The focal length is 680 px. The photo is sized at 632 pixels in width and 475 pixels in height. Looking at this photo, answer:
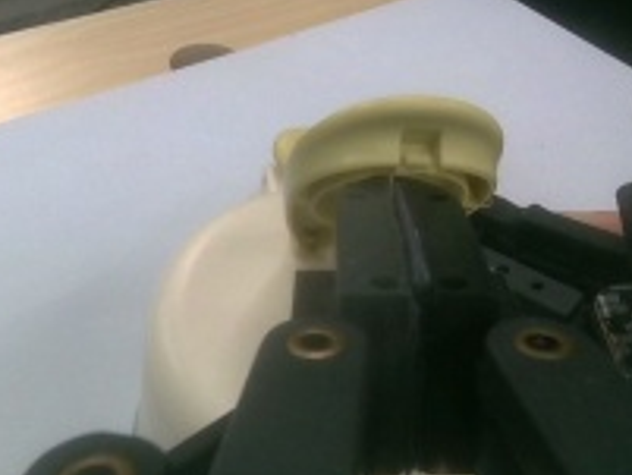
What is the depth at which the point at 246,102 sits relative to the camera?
0.365 m

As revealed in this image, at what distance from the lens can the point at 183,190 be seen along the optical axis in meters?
0.311

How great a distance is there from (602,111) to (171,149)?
0.274 m

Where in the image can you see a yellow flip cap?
[397, 146]

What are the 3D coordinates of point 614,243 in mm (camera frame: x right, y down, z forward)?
(77, 2, 174)

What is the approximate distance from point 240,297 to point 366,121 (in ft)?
0.128

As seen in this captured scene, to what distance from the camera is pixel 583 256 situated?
0.174 m

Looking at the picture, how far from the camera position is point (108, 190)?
302 millimetres

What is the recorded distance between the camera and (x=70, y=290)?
0.866 ft

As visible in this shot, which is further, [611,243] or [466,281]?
[611,243]

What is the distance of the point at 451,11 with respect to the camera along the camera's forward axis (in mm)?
484

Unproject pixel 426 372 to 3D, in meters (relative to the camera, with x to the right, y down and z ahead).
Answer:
(0.013, 0.016, 0.081)

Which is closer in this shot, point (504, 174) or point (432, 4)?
point (504, 174)

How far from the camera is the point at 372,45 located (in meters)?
0.432

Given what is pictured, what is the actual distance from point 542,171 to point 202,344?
0.303 meters

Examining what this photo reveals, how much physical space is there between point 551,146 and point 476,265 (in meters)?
0.335

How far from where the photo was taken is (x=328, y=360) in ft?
0.228

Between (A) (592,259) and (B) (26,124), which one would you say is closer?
(A) (592,259)
